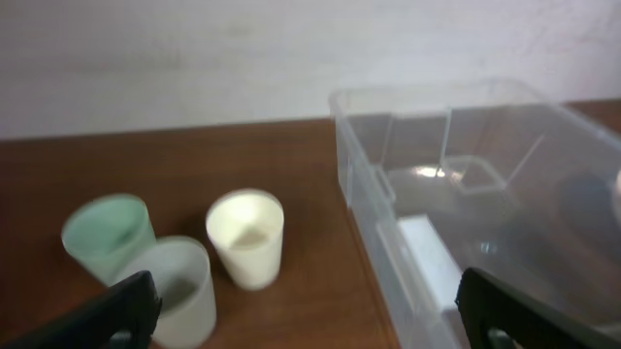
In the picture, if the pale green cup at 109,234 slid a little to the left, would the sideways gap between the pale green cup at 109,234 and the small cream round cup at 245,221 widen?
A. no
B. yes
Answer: B
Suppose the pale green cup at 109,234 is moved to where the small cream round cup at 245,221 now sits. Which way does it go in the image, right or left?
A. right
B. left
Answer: A
